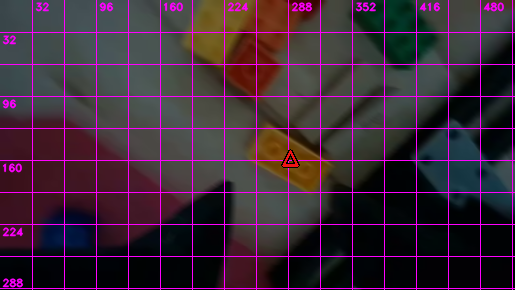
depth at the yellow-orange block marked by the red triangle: 21.7 cm
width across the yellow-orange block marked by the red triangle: 3.2 cm
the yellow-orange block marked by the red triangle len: 6.7 cm
